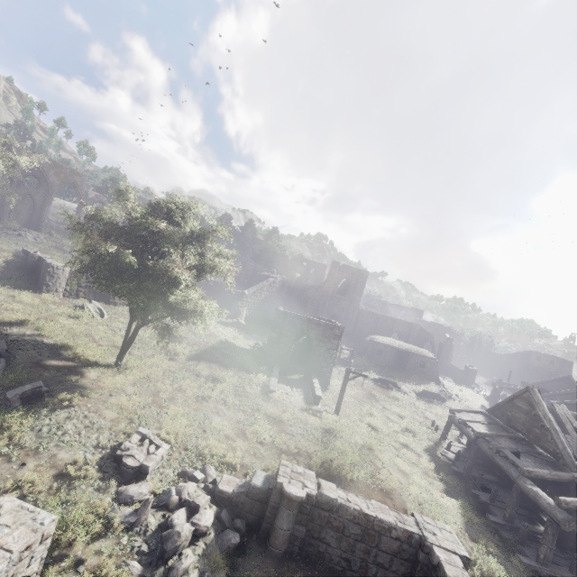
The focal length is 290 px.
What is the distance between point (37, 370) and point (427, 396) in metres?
32.6

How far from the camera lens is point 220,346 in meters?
23.1

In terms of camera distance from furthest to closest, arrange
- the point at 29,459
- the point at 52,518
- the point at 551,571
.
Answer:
the point at 551,571
the point at 29,459
the point at 52,518

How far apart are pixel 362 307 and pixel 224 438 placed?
202 feet

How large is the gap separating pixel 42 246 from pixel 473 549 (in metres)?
42.8

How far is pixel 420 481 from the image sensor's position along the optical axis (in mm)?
14875

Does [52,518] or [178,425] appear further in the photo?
[178,425]

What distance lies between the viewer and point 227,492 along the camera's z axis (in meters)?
9.48

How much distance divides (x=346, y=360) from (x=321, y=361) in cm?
978

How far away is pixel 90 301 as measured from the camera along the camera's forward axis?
73.4 ft

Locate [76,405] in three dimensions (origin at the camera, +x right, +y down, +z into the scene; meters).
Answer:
(-8.54, 4.70, 11.60)

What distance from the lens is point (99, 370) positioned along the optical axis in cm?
1480

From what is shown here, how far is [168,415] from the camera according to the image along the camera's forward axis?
1337 cm

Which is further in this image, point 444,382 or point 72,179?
point 72,179

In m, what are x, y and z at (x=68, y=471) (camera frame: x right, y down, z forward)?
(-6.79, 5.65, 8.93)

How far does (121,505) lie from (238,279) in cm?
4487

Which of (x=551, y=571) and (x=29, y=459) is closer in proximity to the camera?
(x=29, y=459)

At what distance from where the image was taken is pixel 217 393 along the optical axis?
16.6 m

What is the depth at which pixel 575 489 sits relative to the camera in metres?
13.6

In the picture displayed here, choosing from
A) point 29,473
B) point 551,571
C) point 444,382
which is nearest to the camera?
point 29,473

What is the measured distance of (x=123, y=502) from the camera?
27.8 feet

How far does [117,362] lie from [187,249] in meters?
7.23

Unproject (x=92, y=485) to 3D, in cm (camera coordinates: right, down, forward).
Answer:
(-591, 594, 870)
